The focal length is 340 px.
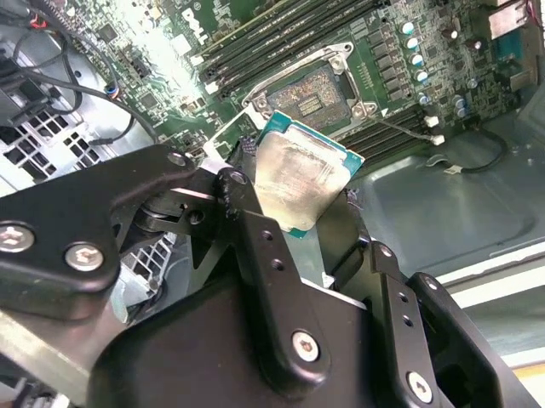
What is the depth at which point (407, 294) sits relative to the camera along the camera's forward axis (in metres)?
0.094

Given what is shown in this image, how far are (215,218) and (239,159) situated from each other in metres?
0.034

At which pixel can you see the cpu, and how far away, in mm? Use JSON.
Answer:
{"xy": [301, 175], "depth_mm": 143}

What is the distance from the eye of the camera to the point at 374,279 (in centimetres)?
10.2

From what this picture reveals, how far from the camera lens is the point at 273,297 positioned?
69mm

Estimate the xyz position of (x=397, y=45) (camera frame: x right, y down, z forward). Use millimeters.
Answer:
(100, -124, 265)

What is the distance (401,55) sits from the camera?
0.884ft

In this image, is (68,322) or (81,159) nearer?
(68,322)

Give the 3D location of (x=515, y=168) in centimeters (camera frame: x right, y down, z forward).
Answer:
(18.3, -2.5, 25.0)

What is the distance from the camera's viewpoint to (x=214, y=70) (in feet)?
0.886

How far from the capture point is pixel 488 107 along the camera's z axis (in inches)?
11.56

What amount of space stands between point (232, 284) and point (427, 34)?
27.1 centimetres

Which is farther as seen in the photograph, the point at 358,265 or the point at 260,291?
the point at 358,265

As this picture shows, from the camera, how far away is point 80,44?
26.9 centimetres

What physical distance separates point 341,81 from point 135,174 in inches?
9.20

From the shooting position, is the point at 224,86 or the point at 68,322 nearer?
the point at 68,322

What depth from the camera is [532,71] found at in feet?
0.822

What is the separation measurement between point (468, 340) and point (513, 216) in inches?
6.85
